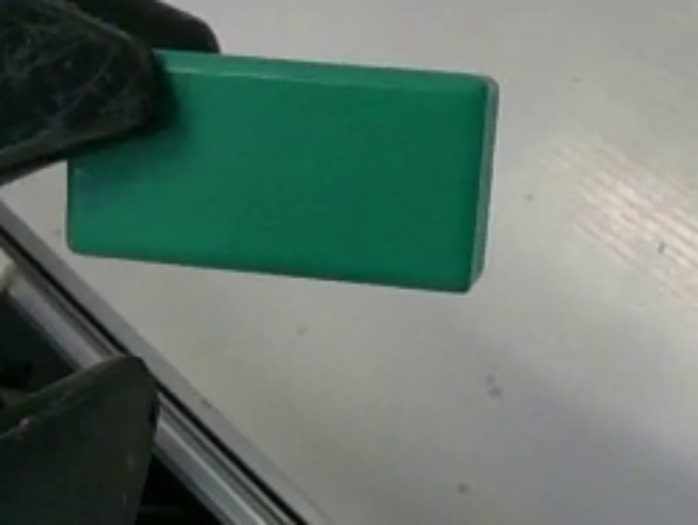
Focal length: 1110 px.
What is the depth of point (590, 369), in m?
0.409
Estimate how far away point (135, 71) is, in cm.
14.6
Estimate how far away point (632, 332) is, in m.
0.406
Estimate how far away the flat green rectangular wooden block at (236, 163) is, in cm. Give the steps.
Physical span ≈ 5.6 cm
Endpoints: (92, 151), (488, 186)
Apparent span = sqrt((488 - 92)^2 + (186 - 151)^2) = 398 px
Depth = focal length * physical span / apparent span = 1110 * 5.6 / 398 = 15.6 cm
